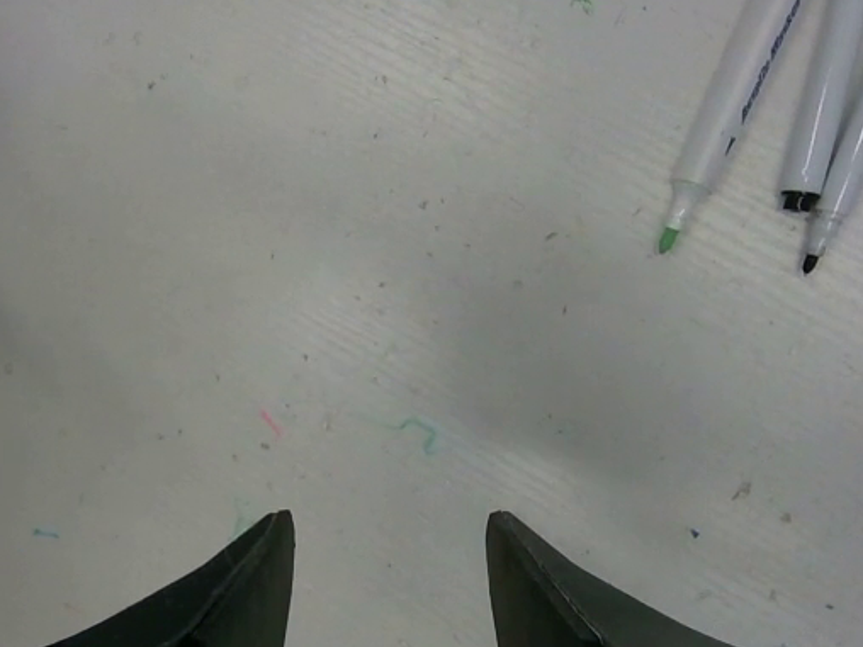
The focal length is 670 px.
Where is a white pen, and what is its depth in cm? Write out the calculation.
Position in the image: (824, 101)
Endpoints: (804, 86), (846, 98)
Size in pixels = sqrt((846 - 804)^2 + (98 - 86)^2) = 44 px
True size: about 1.1 cm
Distance from the camera = focal length * true size / size in pixels = 670 * 1.1 / 44 = 16.8 cm
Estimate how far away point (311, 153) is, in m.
0.236
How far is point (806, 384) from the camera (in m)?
0.199
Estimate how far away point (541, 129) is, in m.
0.210
